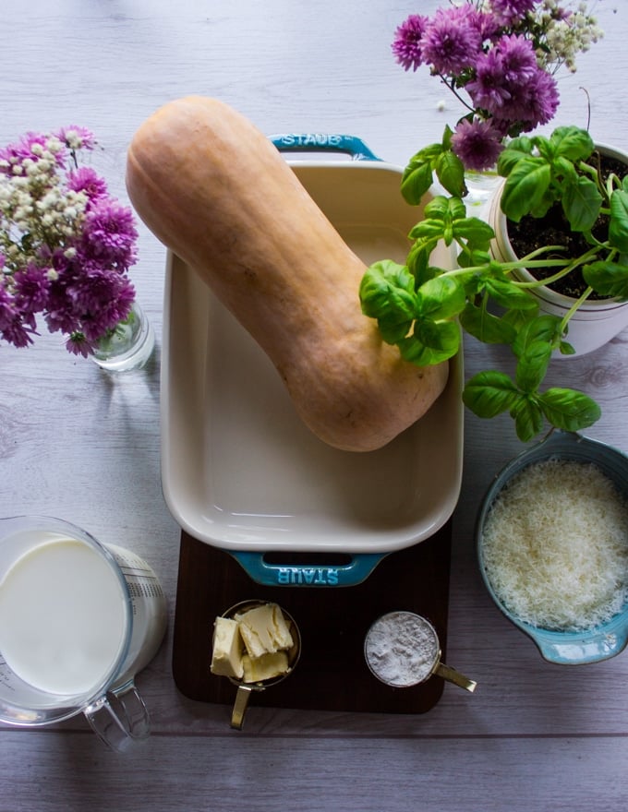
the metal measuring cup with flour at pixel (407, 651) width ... 5.8 cm
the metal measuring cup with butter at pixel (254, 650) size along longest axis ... 9.9 cm
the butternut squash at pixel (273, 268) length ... 29.3 cm
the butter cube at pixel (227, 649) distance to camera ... 78.7 cm
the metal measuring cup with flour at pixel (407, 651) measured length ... 9.3 cm
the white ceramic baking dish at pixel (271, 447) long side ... 35.8 cm
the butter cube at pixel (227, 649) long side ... 4.4 cm
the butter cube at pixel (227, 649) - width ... 2.2 cm
